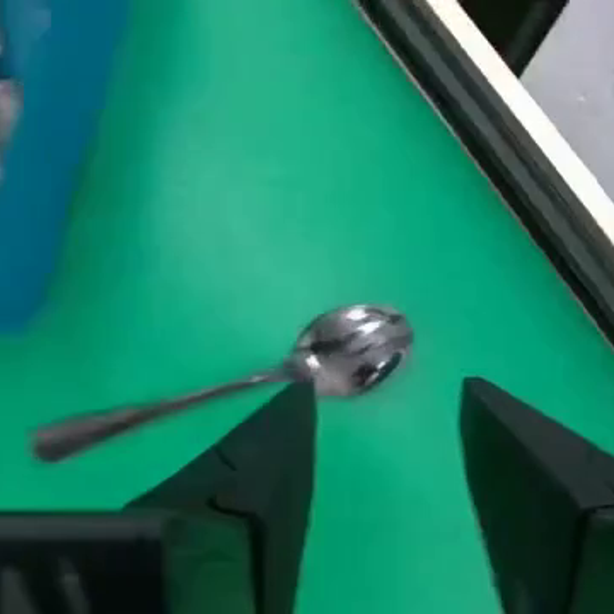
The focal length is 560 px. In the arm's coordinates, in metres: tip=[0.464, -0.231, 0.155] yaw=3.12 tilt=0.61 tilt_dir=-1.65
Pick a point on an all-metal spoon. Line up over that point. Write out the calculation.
All-metal spoon: pixel (352, 347)
Spot straight below the gripper: (341, 432)
Offset right in the image ≈ 0.005 m
Offset up in the image ≈ 0.038 m
Image right, in the arm's axes = (cos(yaw), sin(yaw)) = (cos(3.12), sin(3.12)) = (-1.000, 0.022)
Image up, in the arm's axes = (-sin(yaw), cos(yaw)) = (-0.022, -1.000)
Move = offset right × image right + offset up × image up = 0.005 × (-1.000, 0.022) + 0.038 × (-0.022, -1.000) = (-0.006, -0.038) m
Target = tip + move = (0.464, -0.231) + (-0.006, -0.038) = (0.458, -0.269) m
Length of the move = √((-0.006)² + (-0.038)²) = 0.038 m
Lined up already (within 0.02 m)? 0.038 ≥ 0.02, so no
